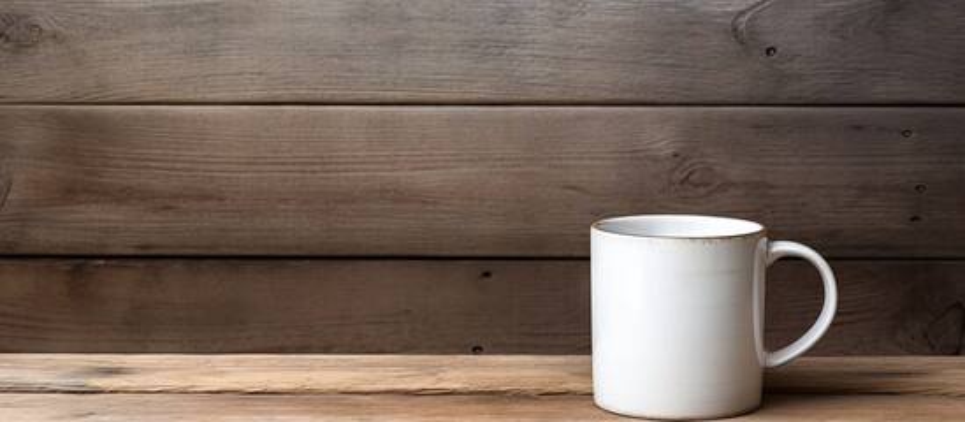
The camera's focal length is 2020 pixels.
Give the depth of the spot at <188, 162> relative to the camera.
I'd say 136 centimeters.
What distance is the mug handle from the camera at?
Its depth is about 99 centimeters.
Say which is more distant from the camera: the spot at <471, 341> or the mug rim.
I'd go with the spot at <471, 341>.
